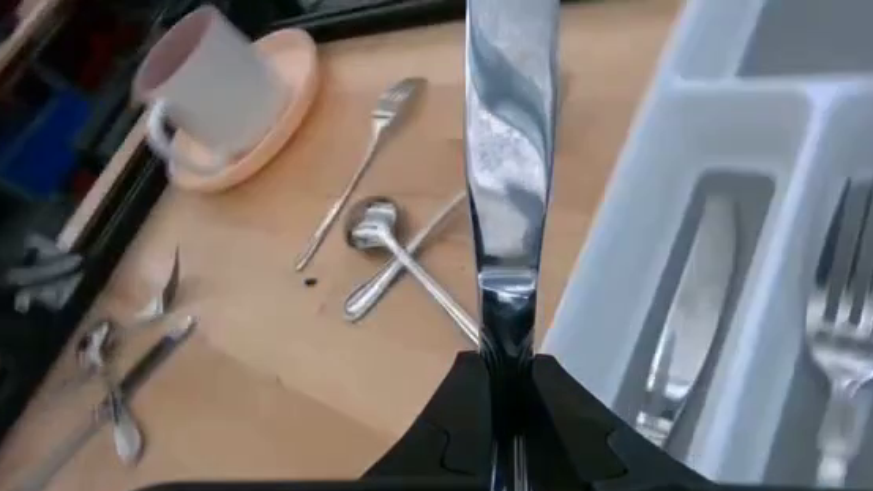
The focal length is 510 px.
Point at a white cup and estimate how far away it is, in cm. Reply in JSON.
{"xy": [212, 89], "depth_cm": 41.2}
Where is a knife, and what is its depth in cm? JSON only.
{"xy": [685, 341], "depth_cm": 20.3}
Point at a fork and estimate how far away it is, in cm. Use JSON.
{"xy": [861, 294], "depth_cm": 17.8}
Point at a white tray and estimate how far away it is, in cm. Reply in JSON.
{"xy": [802, 95], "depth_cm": 18.4}
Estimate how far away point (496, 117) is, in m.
0.09
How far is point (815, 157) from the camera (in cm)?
18.5
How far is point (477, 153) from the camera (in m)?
0.09
